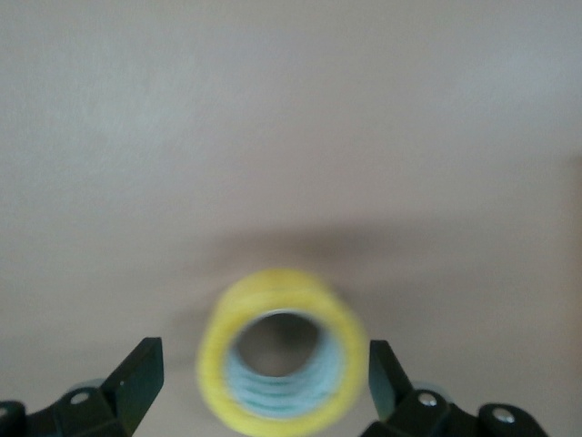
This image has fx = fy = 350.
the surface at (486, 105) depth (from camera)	28.6 cm.
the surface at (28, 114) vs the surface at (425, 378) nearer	The surface at (28, 114).
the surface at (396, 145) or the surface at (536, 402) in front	The surface at (396, 145).
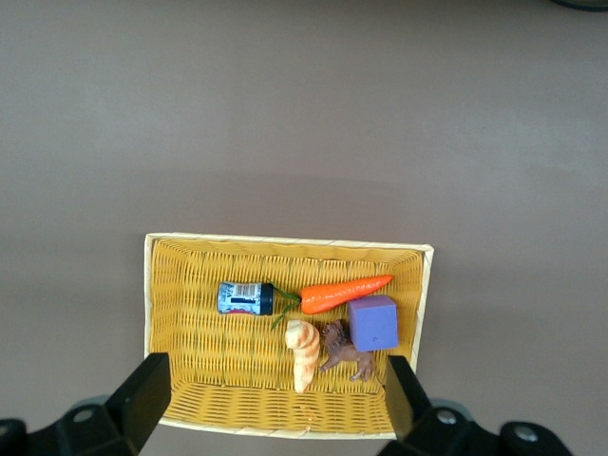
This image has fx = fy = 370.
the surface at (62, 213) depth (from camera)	54.4 cm.
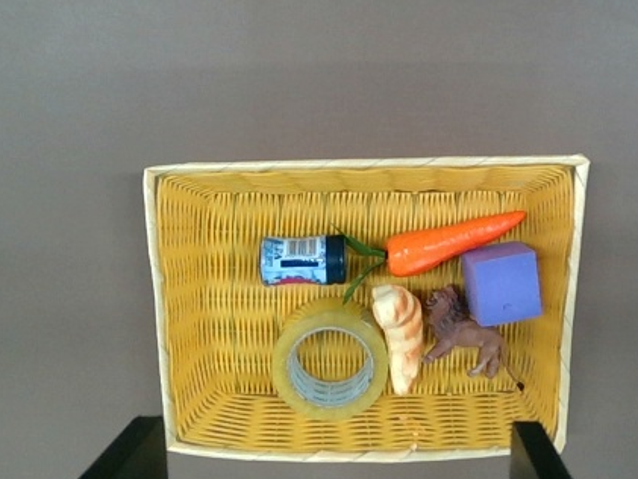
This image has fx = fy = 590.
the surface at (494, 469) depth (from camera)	62.5 cm.
